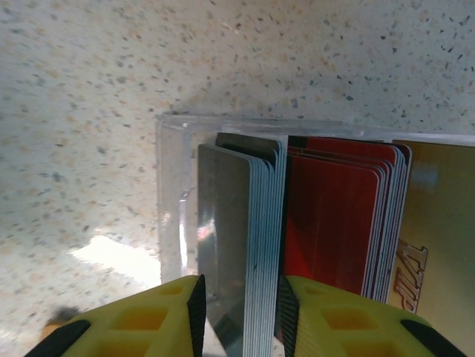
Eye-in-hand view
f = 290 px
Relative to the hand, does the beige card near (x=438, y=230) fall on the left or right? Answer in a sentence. To bring the tool in line with the beige card near (x=438, y=230), nudge it right.
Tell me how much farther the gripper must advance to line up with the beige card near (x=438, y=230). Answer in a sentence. For the fingertips to be even with the beige card near (x=438, y=230), the arm must advance 0.011 metres.
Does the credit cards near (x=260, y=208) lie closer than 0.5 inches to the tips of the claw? no
